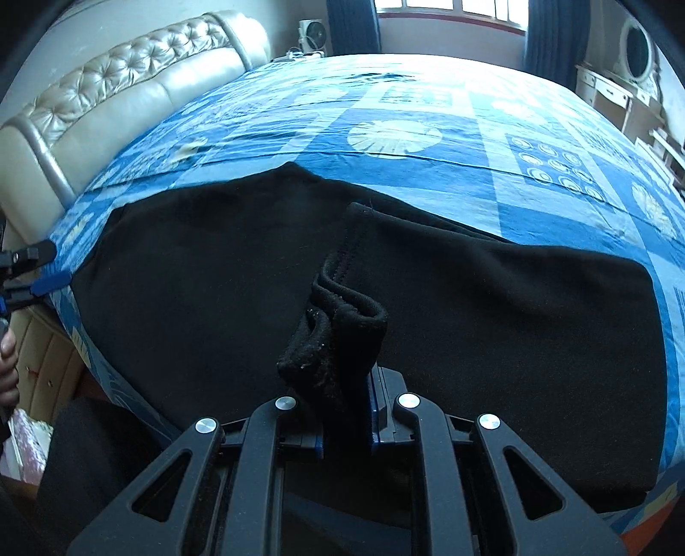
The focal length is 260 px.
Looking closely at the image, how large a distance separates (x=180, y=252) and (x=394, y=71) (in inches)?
31.40

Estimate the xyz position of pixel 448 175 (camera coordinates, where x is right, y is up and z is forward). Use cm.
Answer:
(10.2, 11.2, 23.2)

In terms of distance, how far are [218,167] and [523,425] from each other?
1.380 ft

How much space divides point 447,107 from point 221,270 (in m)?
0.45

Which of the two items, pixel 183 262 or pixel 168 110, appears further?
pixel 168 110

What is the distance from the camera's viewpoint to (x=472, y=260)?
0.14 meters

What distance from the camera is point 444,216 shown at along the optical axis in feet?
0.65

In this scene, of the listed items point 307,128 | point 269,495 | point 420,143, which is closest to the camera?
point 269,495

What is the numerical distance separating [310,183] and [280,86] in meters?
0.71

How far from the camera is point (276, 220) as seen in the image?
0.20 m

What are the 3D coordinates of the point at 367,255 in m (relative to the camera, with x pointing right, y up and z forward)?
(0.012, 0.018, 0.150)

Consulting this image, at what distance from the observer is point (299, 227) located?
0.19m

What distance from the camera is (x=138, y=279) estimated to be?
0.18 m

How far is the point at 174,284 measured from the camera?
0.17 metres

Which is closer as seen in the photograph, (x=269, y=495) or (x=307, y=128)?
(x=269, y=495)

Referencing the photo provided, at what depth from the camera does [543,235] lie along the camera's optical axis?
0.573ft

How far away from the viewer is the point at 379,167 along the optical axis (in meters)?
0.25

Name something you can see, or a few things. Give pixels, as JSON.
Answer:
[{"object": "padded beige headboard", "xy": [120, 94]}]
